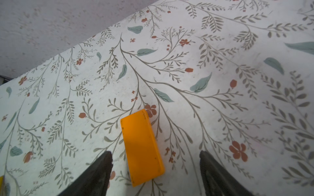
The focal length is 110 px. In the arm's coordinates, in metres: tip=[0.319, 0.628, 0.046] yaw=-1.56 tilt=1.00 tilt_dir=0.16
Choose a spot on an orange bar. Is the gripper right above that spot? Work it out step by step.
Orange bar: at (141, 147)
Spot straight below the gripper: (154, 157)
Offset right in the image: about -0.013 m
Offset up in the image: about 0.008 m
Image right, in the arm's axes = (cos(yaw), sin(yaw)) = (cos(-1.56), sin(-1.56)) = (0.011, -1.000)
Image up, in the arm's axes = (-sin(yaw), cos(yaw)) = (1.000, 0.011)
Move = offset right * image right + offset up * image up = -0.013 * (0.011, -1.000) + 0.008 * (1.000, 0.011) = (0.008, 0.013) m
Goal = tip + move = (0.319, 0.628) + (0.008, 0.013) = (0.327, 0.641) m
Distance to move = sqrt(0.008^2 + 0.013^2) = 0.015 m
Lined up (within 0.02 m)? 0.015 < 0.02, so yes
